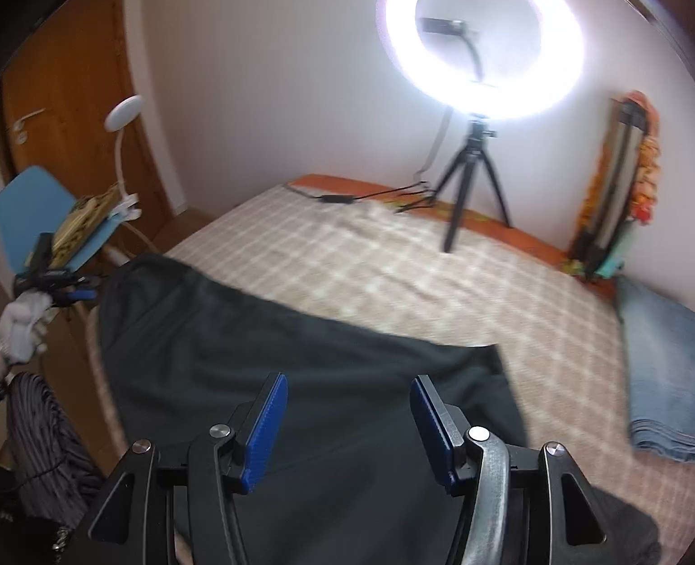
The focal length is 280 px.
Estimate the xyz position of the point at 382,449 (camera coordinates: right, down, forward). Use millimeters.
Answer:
(28, 129, 187)

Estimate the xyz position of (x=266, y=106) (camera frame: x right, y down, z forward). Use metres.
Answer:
(-0.201, -0.446, 0.578)

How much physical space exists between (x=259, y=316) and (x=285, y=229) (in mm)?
189

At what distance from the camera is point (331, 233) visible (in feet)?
1.377

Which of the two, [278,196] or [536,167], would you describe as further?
[278,196]

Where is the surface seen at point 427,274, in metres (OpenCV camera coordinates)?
(0.099, -0.011, 0.337)

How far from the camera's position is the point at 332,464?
184 mm

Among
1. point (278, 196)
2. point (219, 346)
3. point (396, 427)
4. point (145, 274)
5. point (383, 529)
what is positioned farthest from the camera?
point (278, 196)

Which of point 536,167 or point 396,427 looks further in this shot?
point 536,167

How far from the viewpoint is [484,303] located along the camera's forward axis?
0.294 metres

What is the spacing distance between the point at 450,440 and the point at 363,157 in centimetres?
55.1

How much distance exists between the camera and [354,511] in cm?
15.2

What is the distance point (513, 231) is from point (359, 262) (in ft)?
0.844

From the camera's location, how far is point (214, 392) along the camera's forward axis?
23.6 cm

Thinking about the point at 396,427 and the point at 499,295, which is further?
the point at 499,295

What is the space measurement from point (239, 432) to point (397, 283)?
0.918 feet

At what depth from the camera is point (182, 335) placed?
29.2 centimetres

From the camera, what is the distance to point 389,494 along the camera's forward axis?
157mm

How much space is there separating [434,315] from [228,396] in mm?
232

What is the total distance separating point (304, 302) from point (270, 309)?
4.2cm

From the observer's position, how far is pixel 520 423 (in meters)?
0.182

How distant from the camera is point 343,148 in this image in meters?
0.542

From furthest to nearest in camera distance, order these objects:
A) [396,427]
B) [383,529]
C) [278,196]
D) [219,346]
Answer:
[278,196] → [219,346] → [396,427] → [383,529]
